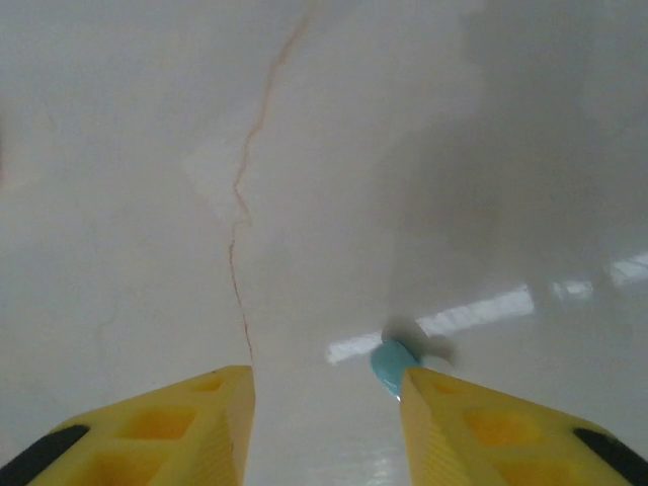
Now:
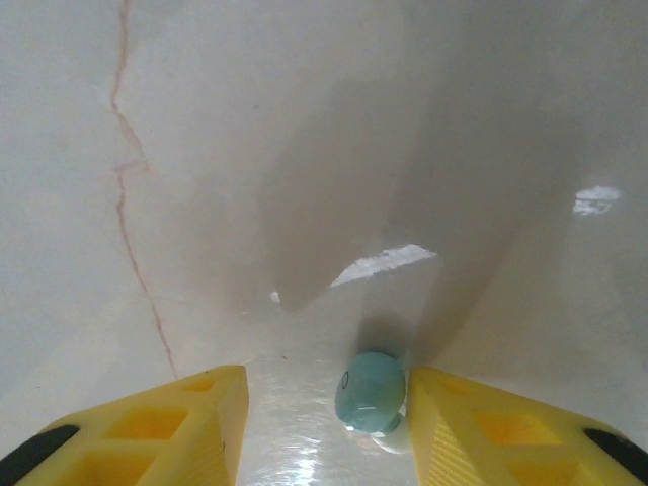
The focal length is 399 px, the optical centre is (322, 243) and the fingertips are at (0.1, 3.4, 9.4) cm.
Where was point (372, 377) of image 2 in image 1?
[394, 360]
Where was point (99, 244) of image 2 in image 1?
[215, 272]
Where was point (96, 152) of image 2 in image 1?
[222, 215]
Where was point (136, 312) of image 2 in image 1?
[231, 319]
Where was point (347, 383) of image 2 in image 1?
[376, 360]
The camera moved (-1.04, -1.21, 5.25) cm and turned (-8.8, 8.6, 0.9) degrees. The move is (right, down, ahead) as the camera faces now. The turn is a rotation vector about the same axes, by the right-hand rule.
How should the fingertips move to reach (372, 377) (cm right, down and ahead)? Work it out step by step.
Same point in image 1: (394, 360)
Lens distortion: small
With the camera's turn undone = (394, 360) rotated by (8.8, -8.6, -0.9) degrees = (333, 294)
Disparity in y = 294 - 377 = -83 px
Pixels from centre = 294 - 243 = 51 px
Depth = (focal length * move down - pixels from centre * move ahead) / disparity = (399 * (-1.21) - 51 * 5.25) / (-83) = (-482.79 - 267.75) / (-83) = -750.54 / (-83) = 9.0 cm
Right of the camera = (x - centre x) * depth / focal length = (372 - 322) * 9.0 / 399 = 1.1 cm
Down from the camera = (y - centre y) * depth / focal length = (377 - 243) * 9.0 / 399 = 3.0 cm
Offset = (right, down, depth) - fingertips = (1.1, 3.0, 9.0) - (0.1, 3.4, 9.4) = (1.0, -0.4, -0.4) cm
If I closed now, would that point be between the fingertips? yes
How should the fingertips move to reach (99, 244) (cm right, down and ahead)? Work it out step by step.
Same point in image 1: (215, 272)
Lens distortion: small
With the camera's turn undone = (215, 272) rotated by (8.8, -8.6, -0.9) degrees = (147, 213)
Disparity in x = 147 - 99 = 48 px
Pixels from centre = 147 - 322 = -175 px
Depth = (focal length * move right - pixels from centre * move ahead) / disparity = (399 * (-1.04) - (-175) * 5.25) / 48 = (-414.96 - (-918.75)) / 48 = 503.79 / 48 = 10.5 cm
Right of the camera = (x - centre x) * depth / focal length = (99 - 322) * 10.5 / 399 = -5.9 cm
Down from the camera = (y - centre y) * depth / focal length = (244 - 243) * 10.5 / 399 = 0.0 cm
Offset = (right, down, depth) - fingertips = (-5.9, 0.0, 10.5) - (0.1, 3.4, 9.4) = (-6.0, -3.4, 1.1) cm
If I closed now, would that point be between the fingertips? no
